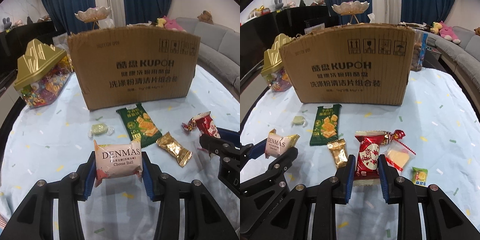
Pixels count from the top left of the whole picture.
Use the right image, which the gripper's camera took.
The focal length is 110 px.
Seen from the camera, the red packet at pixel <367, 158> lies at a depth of 106 millimeters.
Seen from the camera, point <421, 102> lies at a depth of 226 millimeters.
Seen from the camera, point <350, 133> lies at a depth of 192 millimeters.
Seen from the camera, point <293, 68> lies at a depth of 172 millimeters.
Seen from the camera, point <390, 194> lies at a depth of 60 millimeters.
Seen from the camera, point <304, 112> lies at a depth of 236 millimeters.
